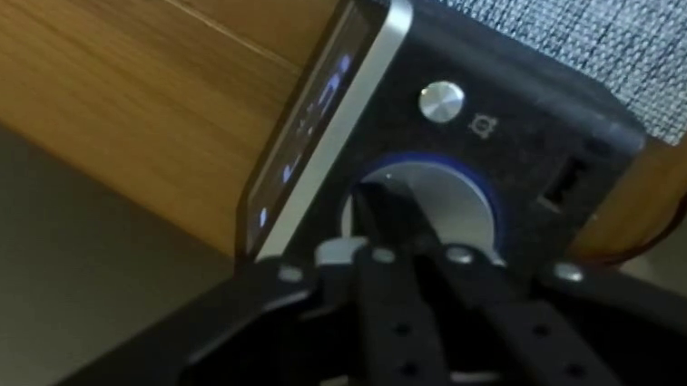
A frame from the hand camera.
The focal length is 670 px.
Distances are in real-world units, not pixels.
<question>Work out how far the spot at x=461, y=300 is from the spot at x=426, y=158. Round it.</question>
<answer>About 5 cm</answer>
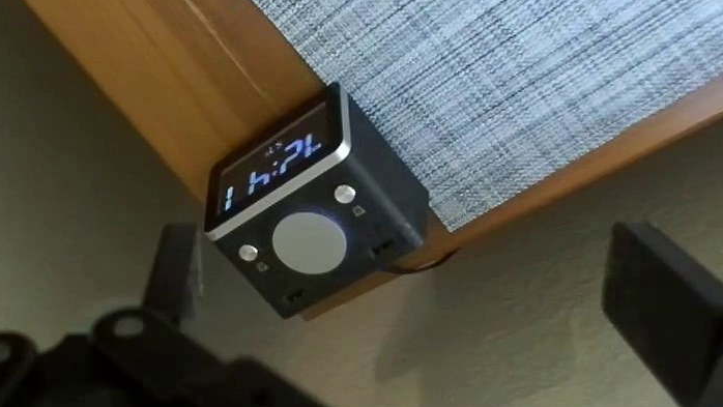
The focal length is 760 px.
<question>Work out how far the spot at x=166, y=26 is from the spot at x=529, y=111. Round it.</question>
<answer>About 20 cm</answer>
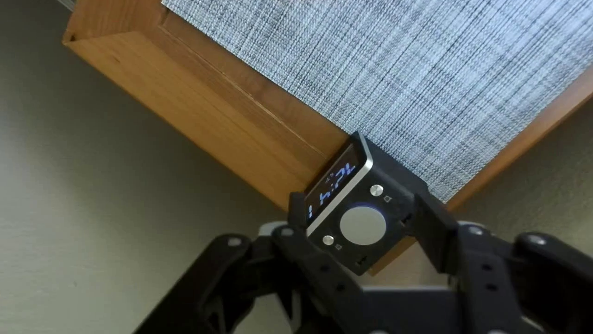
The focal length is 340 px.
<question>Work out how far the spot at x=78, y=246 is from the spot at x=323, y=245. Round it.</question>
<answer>About 34 cm</answer>
